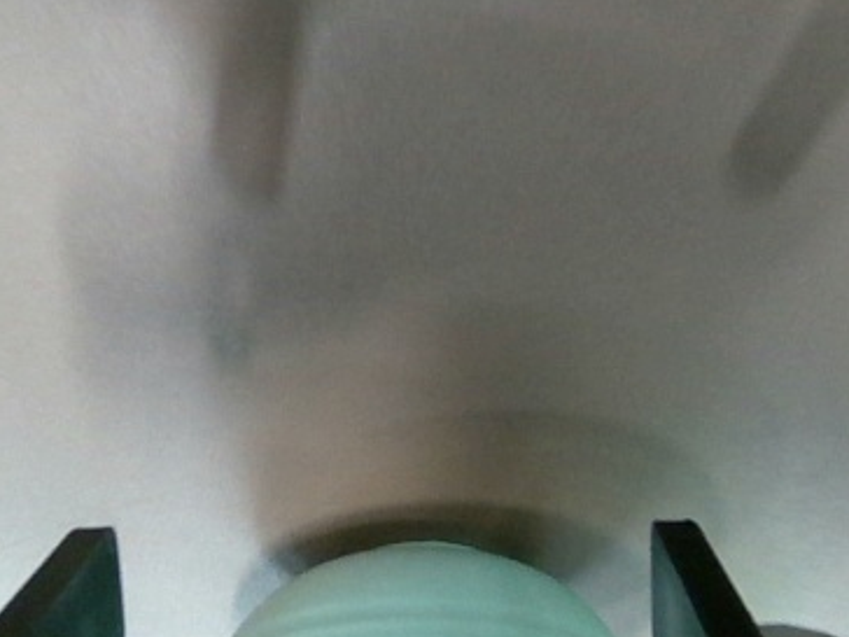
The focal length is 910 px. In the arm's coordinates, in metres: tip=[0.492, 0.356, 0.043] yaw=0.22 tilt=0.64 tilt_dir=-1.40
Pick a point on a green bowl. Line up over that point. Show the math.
Green bowl: pixel (423, 633)
Going straight down, the gripper lands at: (403, 329)
Error right in the image: about 0.006 m
Error up in the image: about -0.026 m
Image right, in the arm's axes = (cos(yaw), sin(yaw)) = (cos(0.22), sin(0.22)) = (0.976, 0.218)
Image up, in the arm's axes = (-sin(yaw), cos(yaw)) = (-0.218, 0.976)
Move = error right * image right + error up * image up = 0.006 * (0.976, 0.218) + (-0.026) * (-0.218, 0.976) = (0.012, -0.024) m
Goal = tip + move = (0.492, 0.356) + (0.012, -0.024) = (0.504, 0.332) m
Length of the move = sqrt(0.012^2 + (-0.024)^2) = 0.027 m
Lined up before the move (within 0.02 m)? 0.027 >= 0.02, so no
